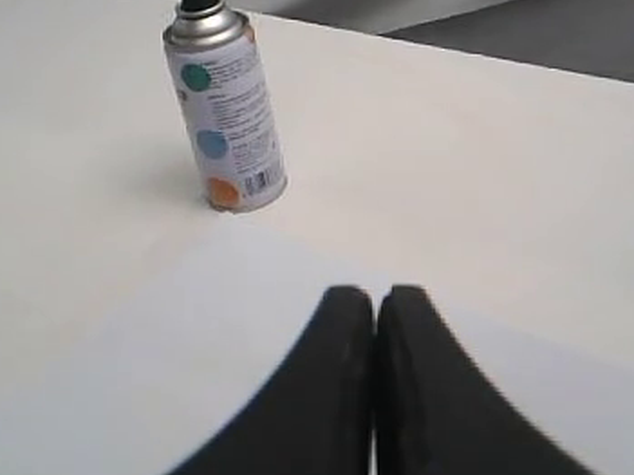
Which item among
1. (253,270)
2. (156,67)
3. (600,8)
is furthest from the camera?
(600,8)

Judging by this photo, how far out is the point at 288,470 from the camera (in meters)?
0.074

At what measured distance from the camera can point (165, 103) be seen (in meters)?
0.781

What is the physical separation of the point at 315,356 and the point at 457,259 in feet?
1.515

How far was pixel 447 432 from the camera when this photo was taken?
0.081 metres

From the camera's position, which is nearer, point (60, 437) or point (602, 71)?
point (60, 437)

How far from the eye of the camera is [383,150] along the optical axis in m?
0.661

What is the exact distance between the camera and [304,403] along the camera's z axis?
3.41 inches

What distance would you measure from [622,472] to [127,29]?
698 mm

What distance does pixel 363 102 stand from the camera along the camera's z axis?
724 millimetres

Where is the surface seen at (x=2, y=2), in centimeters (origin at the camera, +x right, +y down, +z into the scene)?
(-37.0, -27.8, 105.4)

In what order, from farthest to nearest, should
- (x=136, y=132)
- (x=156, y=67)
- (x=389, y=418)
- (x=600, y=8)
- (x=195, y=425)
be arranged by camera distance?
(x=600, y=8) → (x=156, y=67) → (x=136, y=132) → (x=195, y=425) → (x=389, y=418)

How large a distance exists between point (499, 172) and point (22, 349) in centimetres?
32.8

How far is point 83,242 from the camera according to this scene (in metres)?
0.634

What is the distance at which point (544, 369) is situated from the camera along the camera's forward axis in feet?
1.527

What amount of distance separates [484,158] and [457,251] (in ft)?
0.346

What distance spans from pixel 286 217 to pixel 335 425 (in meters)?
0.535

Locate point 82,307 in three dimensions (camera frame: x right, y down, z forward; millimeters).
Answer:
(-147, 43, 577)

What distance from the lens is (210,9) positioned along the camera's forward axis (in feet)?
1.844

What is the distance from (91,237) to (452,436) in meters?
0.584

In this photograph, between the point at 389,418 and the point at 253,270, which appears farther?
the point at 253,270

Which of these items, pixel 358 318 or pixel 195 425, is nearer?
pixel 358 318

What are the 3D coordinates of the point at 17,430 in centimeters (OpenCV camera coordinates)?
(-15.9, 10.1, 49.9)
